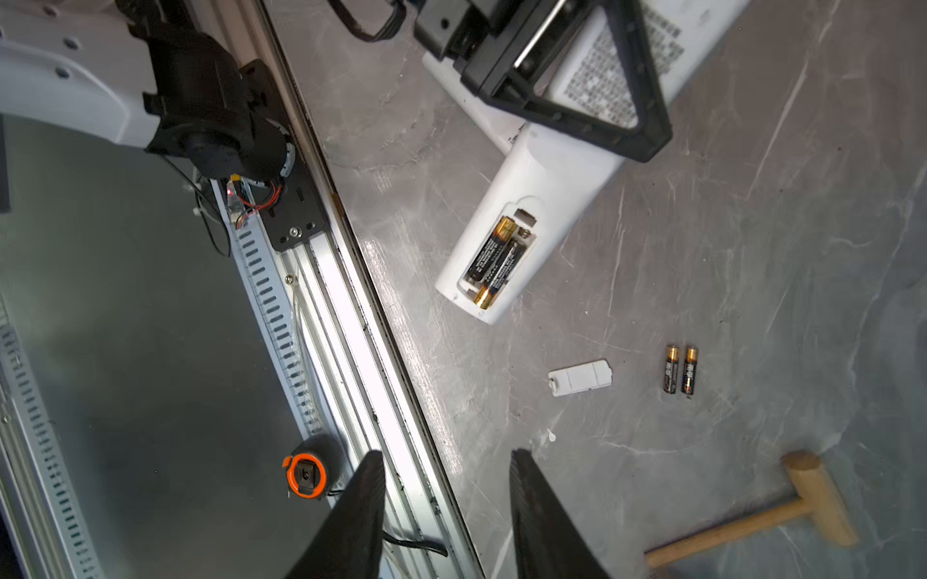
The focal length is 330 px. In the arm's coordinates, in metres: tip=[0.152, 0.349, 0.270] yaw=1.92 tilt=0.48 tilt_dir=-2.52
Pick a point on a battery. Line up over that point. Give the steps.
Battery: pixel (494, 246)
Going straight down, the gripper lands at: (482, 329)
Offset right in the image: about 0.012 m
Offset up in the image: about 0.068 m
Image right, in the arm's axes = (cos(yaw), sin(yaw)) = (cos(1.92), sin(1.92)) = (-0.342, 0.940)
Image up, in the arm's axes = (-sin(yaw), cos(yaw)) = (-0.940, -0.342)
Move = offset right * image right + offset up * image up = 0.012 * (-0.342, 0.940) + 0.068 * (-0.940, -0.342) = (-0.068, -0.012) m
Target = tip + move = (0.152, 0.349) + (-0.068, -0.012) = (0.084, 0.337) m
Distance to move = sqrt((-0.068)^2 + (-0.012)^2) = 0.069 m
Lined up before moving (within 0.02 m)? 0.069 >= 0.02, so no
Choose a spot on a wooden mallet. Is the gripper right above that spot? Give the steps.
Wooden mallet: pixel (819, 503)
Going straight down, the gripper lands at: (482, 329)
Offset right in the image: about 0.301 m
Offset up in the image: about -0.140 m
Image right, in the arm's axes = (cos(yaw), sin(yaw)) = (cos(1.92), sin(1.92)) = (-0.342, 0.940)
Image up, in the arm's axes = (-sin(yaw), cos(yaw)) = (-0.940, -0.342)
Move = offset right * image right + offset up * image up = 0.301 * (-0.342, 0.940) + (-0.140) * (-0.940, -0.342) = (0.029, 0.331) m
Target = tip + move = (0.152, 0.349) + (0.029, 0.331) = (0.181, 0.680) m
Distance to move = sqrt(0.029^2 + 0.331^2) = 0.332 m
Lined up (within 0.02 m)? 0.332 >= 0.02, so no
